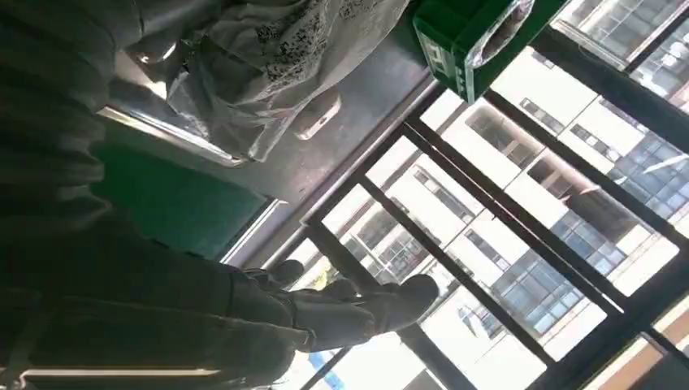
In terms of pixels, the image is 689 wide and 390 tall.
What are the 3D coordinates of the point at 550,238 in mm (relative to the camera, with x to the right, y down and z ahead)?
(1386, 276, 2356)

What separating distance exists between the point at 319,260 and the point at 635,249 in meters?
2.133

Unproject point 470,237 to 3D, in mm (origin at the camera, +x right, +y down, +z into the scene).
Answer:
(906, 290, 2544)

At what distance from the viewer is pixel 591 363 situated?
2130 millimetres

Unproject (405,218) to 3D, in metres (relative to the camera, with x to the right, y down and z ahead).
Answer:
(0.460, 0.157, 2.701)

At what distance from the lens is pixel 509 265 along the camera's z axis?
243.4cm

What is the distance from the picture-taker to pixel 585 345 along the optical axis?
7.100 ft

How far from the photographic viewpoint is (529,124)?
2491 mm

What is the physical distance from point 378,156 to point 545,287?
58.20 inches

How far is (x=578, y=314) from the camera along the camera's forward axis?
2.245m

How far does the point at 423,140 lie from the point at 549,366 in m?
1.731

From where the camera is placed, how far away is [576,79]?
2452 mm

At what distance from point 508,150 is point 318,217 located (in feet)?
4.993

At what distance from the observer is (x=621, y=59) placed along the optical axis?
2.402m

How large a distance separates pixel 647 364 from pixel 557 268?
70.8 centimetres

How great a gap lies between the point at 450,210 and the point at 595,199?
0.931 m

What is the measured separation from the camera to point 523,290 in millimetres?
2379

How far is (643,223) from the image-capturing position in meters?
2.175
